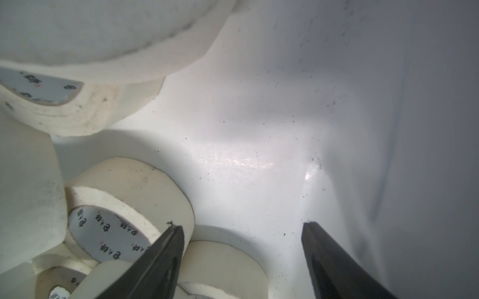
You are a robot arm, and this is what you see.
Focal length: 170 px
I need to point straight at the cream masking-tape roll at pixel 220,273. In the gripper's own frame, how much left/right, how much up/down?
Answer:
left by 0.6 inches, then down by 2.8 inches
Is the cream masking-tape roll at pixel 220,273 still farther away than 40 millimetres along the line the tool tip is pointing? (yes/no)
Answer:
no
